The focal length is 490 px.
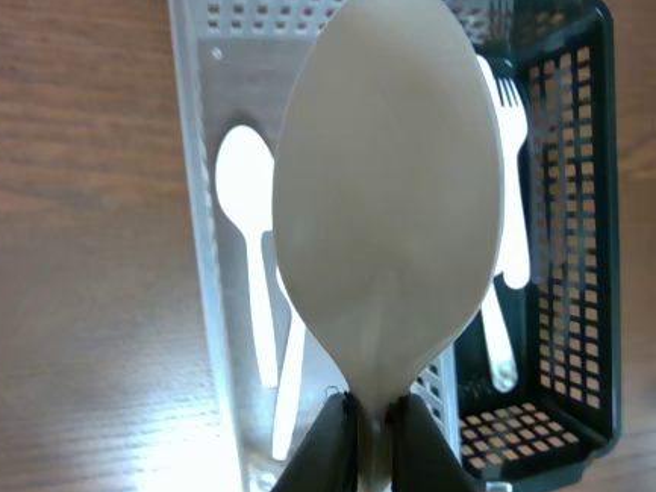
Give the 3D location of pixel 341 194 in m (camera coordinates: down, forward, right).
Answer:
(-0.009, 0.086, 0.003)

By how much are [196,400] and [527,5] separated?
32.2 centimetres

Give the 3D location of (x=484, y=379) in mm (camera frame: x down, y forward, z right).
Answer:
(102, 369, 120)

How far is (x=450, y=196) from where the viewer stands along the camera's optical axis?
0.084 m

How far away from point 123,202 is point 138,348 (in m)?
0.092

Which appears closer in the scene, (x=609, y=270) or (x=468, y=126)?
(x=468, y=126)

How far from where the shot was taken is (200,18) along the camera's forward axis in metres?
0.281

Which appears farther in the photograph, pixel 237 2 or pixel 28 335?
pixel 28 335

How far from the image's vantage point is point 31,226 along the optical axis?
0.299m

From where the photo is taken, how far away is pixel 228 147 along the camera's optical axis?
319 millimetres

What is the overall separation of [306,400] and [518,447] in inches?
5.75

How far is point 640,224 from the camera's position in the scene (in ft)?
1.349

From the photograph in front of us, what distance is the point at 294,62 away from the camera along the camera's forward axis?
1.072 ft

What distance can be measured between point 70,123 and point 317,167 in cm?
26.7

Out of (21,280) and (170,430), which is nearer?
(21,280)

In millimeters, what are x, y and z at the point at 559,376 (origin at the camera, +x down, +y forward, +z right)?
(96, 350, 171)

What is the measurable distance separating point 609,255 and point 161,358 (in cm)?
29.2

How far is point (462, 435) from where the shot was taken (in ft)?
1.093

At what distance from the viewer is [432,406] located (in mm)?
287

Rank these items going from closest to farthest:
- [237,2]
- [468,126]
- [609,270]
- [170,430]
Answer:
[468,126] < [237,2] < [609,270] < [170,430]

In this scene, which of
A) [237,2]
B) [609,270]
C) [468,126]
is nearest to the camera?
[468,126]

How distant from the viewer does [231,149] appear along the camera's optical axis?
32.0 cm

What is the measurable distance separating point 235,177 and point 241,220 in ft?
0.090
